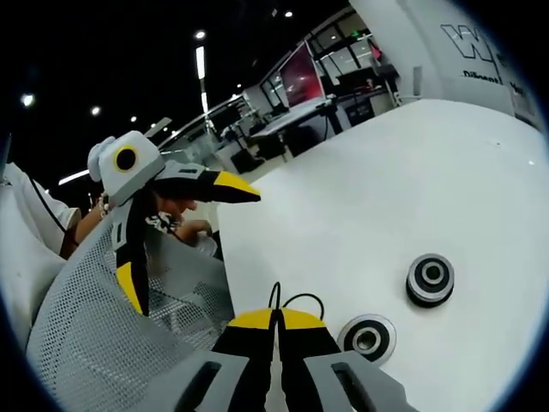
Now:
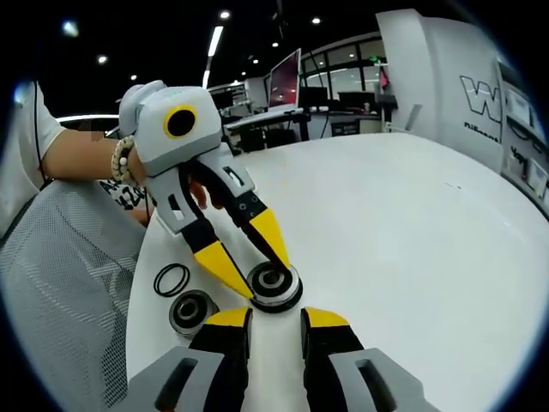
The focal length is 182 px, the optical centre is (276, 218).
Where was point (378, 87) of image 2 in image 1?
[373, 60]
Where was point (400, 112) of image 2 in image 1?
[402, 79]
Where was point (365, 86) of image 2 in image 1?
[359, 62]
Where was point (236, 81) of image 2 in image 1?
[234, 95]
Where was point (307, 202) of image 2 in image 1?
[399, 190]
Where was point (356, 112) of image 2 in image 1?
[362, 91]
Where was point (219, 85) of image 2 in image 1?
[219, 104]
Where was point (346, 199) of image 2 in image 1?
[429, 178]
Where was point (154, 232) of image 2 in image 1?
[239, 265]
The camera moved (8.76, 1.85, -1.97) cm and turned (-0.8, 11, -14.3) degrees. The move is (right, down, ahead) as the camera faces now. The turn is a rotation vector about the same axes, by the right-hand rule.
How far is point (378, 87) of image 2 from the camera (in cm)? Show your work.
Same point in image 1: (373, 60)
Lens distortion: too large to triangulate
Depth ≈ 162.8 cm
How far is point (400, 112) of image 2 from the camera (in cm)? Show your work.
Same point in image 1: (402, 79)
Lens distortion: too large to triangulate
Depth ≈ 152.6 cm
